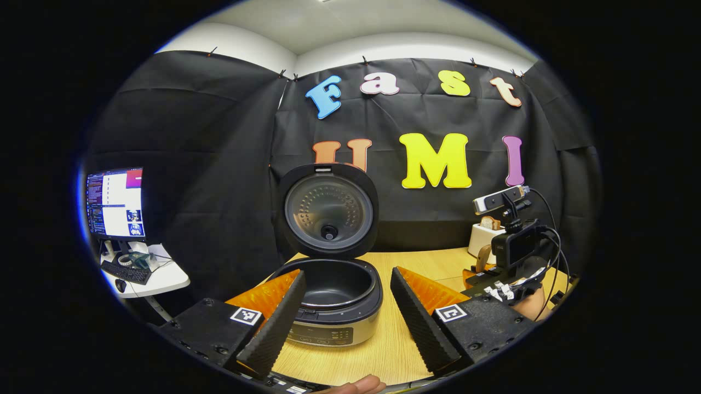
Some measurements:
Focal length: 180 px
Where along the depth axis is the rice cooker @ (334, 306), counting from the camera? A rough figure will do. ~19 cm
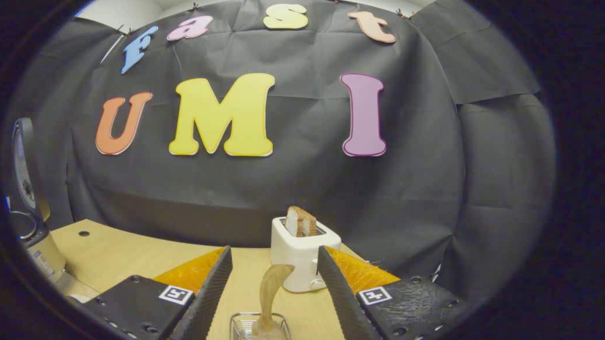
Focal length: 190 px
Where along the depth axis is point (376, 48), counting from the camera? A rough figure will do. ~57 cm
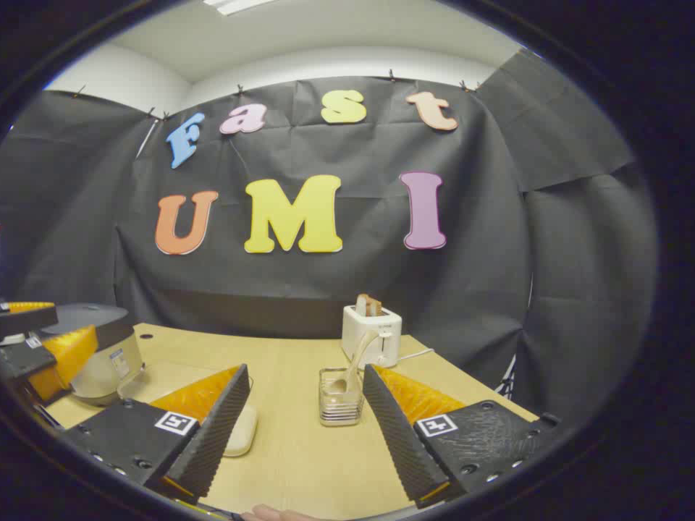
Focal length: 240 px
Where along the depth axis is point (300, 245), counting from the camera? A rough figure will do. ~80 cm
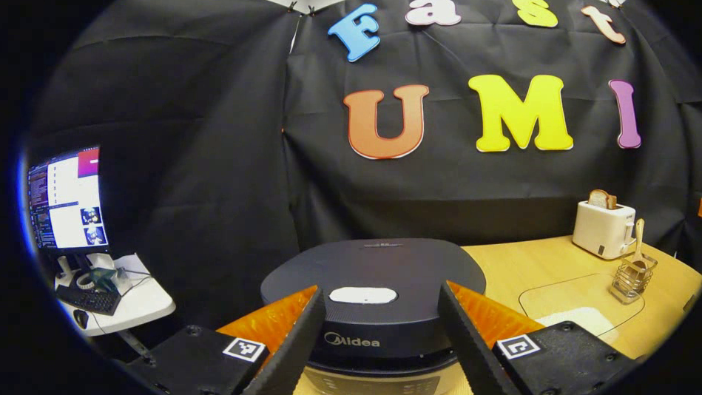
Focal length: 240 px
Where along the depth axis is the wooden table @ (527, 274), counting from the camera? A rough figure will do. ~42 cm
